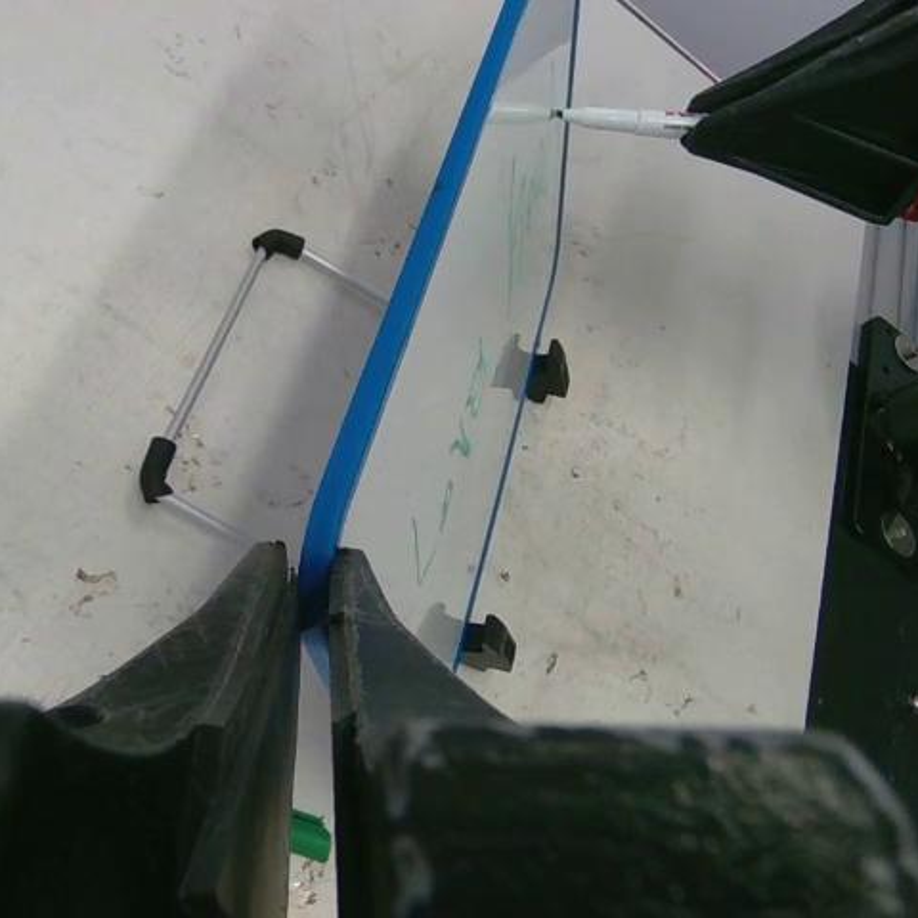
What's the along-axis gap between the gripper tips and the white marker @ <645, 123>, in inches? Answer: approx. 9.0 in
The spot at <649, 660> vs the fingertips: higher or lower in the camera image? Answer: lower
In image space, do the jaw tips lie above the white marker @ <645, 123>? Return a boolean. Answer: false
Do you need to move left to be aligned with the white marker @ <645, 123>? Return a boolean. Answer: false
